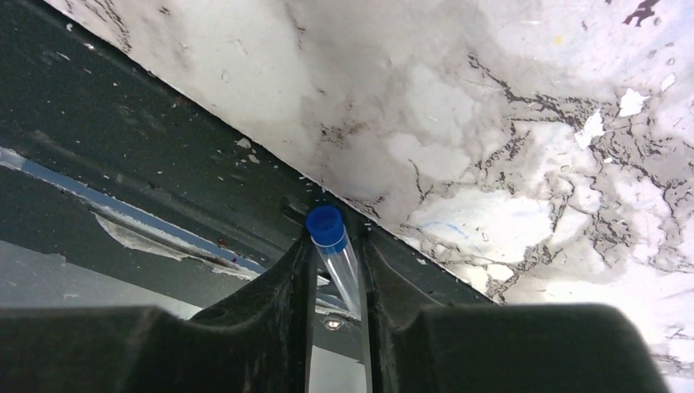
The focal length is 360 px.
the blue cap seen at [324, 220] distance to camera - 5.0 inches
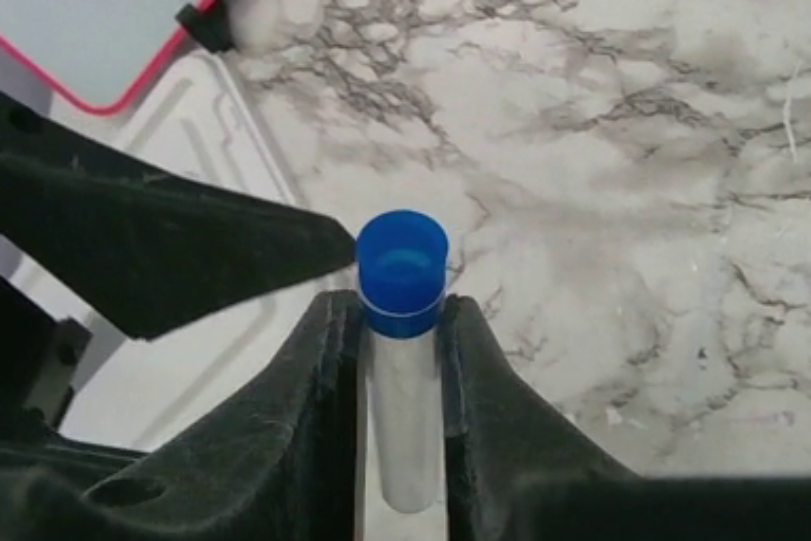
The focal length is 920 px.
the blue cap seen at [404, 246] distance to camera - 5.1 inches
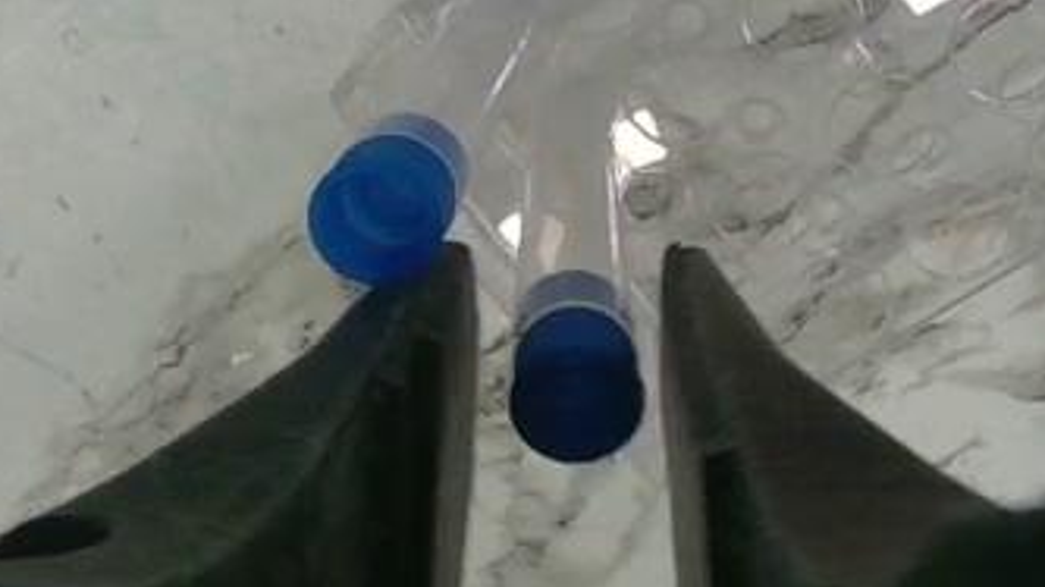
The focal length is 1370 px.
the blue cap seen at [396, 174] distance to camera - 5.2 inches
